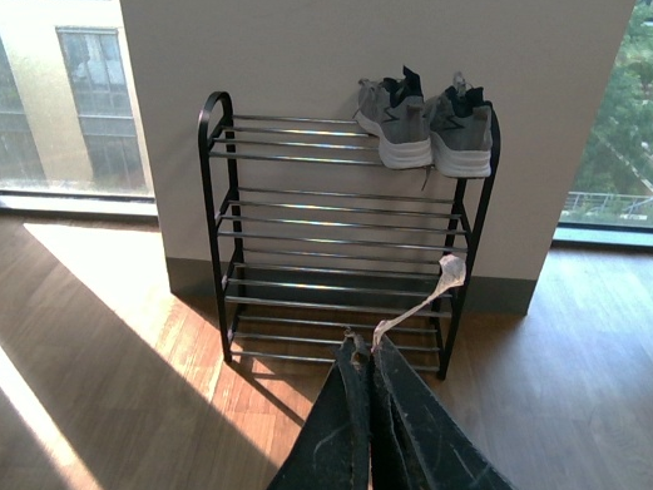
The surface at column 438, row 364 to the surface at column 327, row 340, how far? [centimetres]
I get 23.7 centimetres.
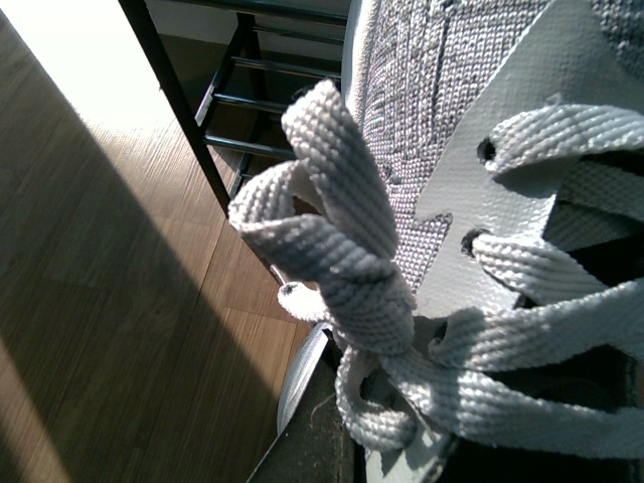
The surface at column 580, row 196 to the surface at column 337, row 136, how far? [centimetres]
I get 4.4 centimetres.
